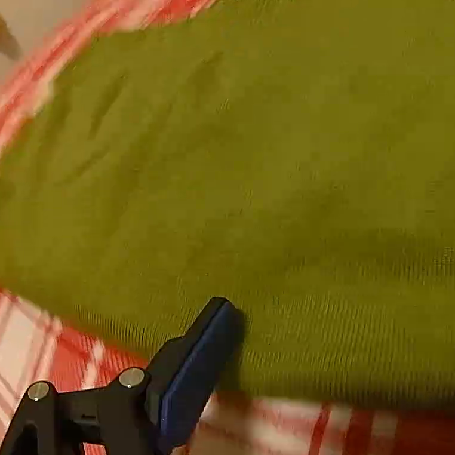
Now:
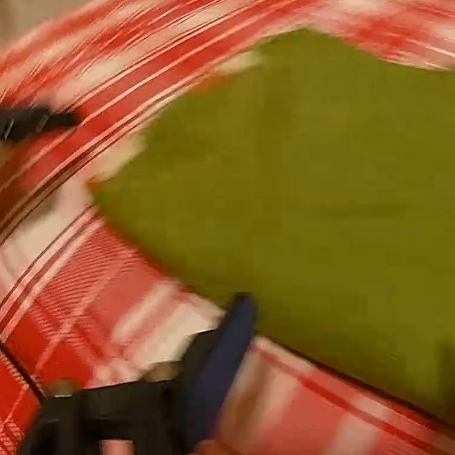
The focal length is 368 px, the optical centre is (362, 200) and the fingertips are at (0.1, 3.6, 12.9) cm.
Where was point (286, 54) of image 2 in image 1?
[85, 67]
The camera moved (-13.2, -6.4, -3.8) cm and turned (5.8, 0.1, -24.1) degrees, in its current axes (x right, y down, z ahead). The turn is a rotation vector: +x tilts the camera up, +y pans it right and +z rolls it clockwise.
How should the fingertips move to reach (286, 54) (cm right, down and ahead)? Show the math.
Same point in image 1: (85, 67)
Lens distortion: too large to triangulate
Estimated depth ~ 30.4 cm
Right of the camera ~ -6.7 cm
Down from the camera ~ -13.0 cm
From the fingertips = (right, down, depth) - fingertips = (-6.7, -13.0, 30.4) - (0.1, 3.6, 12.9) = (-6.8, -16.6, 17.5) cm
Between the fingers? no
